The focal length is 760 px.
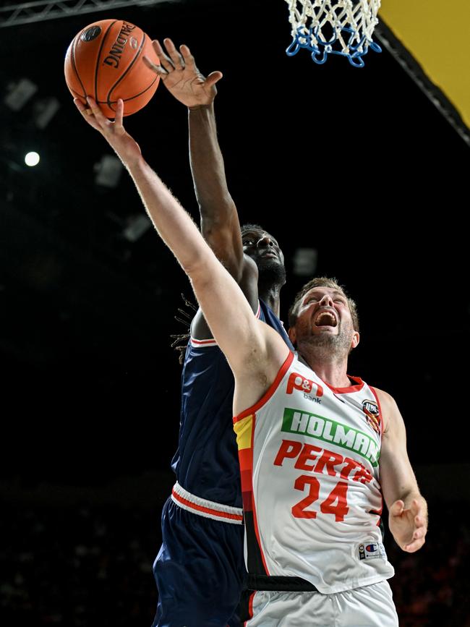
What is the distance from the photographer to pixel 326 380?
115 inches

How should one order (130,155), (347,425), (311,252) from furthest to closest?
(311,252) > (347,425) > (130,155)

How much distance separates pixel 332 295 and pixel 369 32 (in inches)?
54.3

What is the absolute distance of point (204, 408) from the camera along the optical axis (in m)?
3.14

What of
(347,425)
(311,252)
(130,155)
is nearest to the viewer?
(130,155)

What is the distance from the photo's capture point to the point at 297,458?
8.20 ft

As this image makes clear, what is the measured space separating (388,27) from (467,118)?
866 millimetres

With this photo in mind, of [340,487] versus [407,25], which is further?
[407,25]

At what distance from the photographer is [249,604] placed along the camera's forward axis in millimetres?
2463

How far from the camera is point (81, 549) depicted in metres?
10.7

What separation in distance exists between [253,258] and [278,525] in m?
1.43

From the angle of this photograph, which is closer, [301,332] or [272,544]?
[272,544]

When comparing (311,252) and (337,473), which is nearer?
(337,473)

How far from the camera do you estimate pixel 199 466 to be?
3137 millimetres

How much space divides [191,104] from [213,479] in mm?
1481

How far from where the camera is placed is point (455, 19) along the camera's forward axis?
3945 mm

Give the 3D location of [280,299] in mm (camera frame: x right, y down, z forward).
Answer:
(685, -205, 11336)

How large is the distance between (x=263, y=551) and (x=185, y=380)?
3.20ft

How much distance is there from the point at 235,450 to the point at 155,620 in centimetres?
77

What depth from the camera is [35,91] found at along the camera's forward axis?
927 cm

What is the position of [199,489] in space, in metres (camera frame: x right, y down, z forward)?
(-0.14, 0.72, 3.13)

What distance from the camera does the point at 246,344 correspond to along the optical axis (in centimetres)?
247

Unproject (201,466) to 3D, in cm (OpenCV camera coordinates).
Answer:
(-14, 63, 313)
